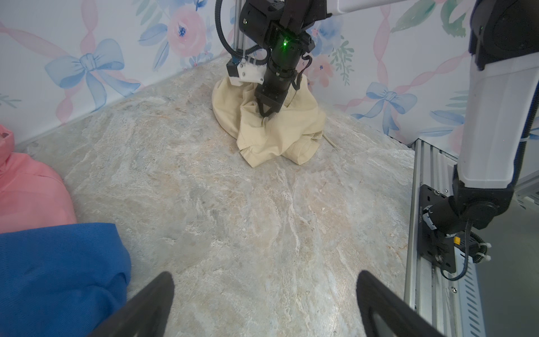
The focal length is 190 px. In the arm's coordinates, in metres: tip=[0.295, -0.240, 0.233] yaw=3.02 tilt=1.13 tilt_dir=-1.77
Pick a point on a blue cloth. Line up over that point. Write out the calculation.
Blue cloth: pixel (66, 266)
Where the gripper would land: (237, 311)
Error right in the picture ~ -0.204 m
Error up in the picture ~ 0.038 m
Picture right, in the arm's axes = (cos(yaw), sin(yaw)) = (cos(3.02), sin(3.02)) = (-0.993, 0.121)
Picture up, in the arm's axes = (-sin(yaw), cos(yaw)) = (-0.121, -0.993)
Move = error right * picture right + error up * picture up = -0.204 * (-0.993, 0.121) + 0.038 * (-0.121, -0.993) = (0.198, -0.062) m
Goal = tip + move = (0.295, -0.240) + (0.198, -0.062) = (0.493, -0.302) m
Length of the move = sqrt(0.198**2 + (-0.062)**2) = 0.207 m
Lined up already (within 0.02 m)? 0.207 >= 0.02, so no
